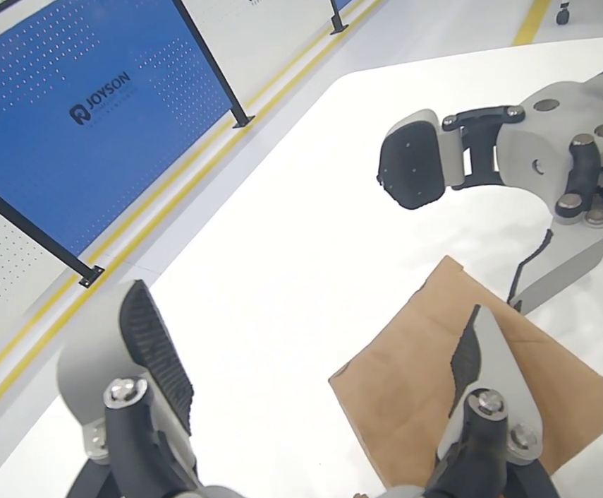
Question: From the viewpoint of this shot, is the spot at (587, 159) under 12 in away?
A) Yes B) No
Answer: A

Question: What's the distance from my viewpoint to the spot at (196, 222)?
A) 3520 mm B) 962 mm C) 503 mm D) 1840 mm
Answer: D

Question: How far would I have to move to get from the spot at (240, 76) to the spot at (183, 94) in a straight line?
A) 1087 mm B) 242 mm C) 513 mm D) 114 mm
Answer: C

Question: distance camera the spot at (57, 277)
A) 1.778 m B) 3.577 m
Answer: A

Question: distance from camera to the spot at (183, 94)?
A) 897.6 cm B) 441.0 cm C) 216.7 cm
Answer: C

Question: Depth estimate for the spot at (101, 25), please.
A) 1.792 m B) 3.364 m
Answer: A

